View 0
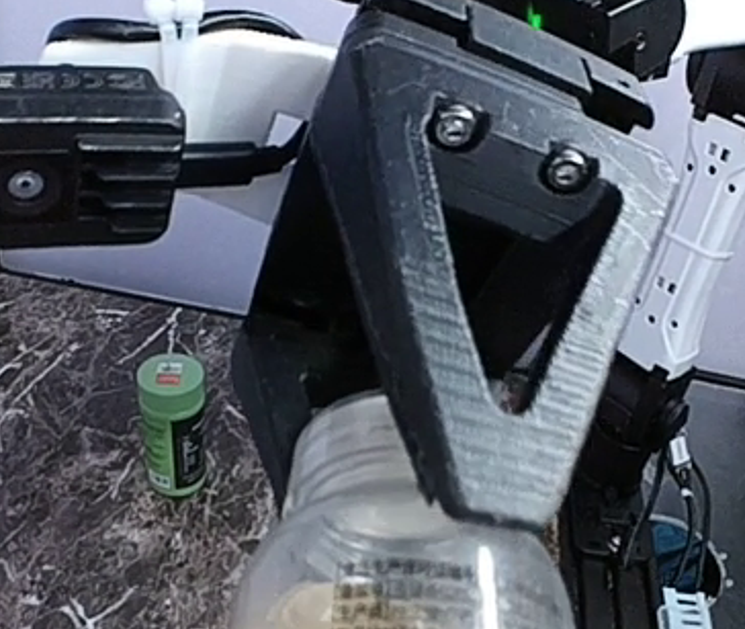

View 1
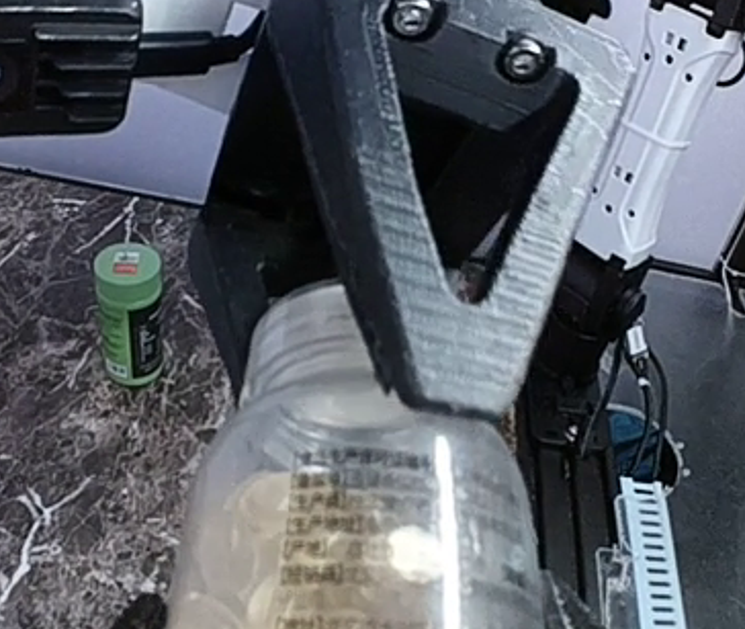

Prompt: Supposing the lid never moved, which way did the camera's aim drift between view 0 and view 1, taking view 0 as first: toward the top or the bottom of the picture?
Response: The bottom

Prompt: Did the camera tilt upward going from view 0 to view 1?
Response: No

